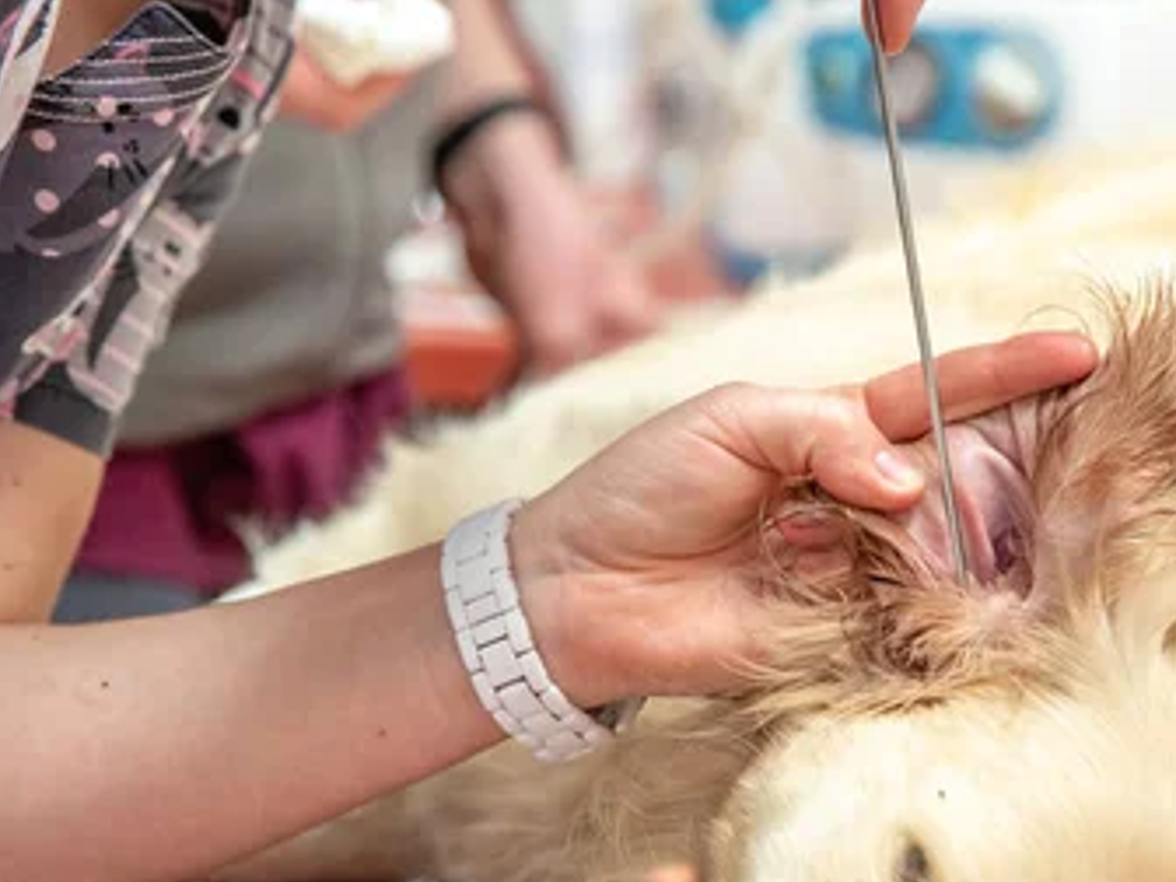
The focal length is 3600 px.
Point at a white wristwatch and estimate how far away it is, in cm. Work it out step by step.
Pixel: (512, 645)
Endpoints: (456, 526), (568, 757)
Span in the image = √((568 - 456)² + (757 - 526)²) = 257 px
Real span ≈ 6.0 cm
Distance from the camera = focal length × real span / span in the image = 3600 × 6.0 / 257 = 84.0 cm
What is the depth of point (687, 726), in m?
0.897
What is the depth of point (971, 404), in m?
0.859
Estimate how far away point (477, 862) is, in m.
0.954
